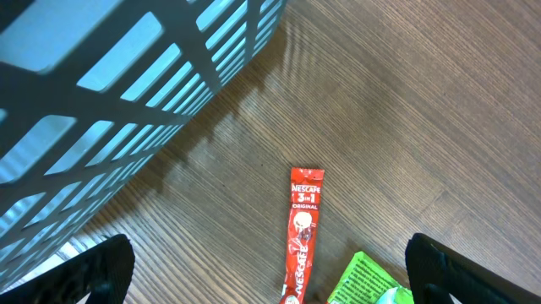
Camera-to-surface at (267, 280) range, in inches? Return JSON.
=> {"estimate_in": 11.5}
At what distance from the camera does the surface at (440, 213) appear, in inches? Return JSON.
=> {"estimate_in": 11.8}
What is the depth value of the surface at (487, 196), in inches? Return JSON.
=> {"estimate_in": 11.9}
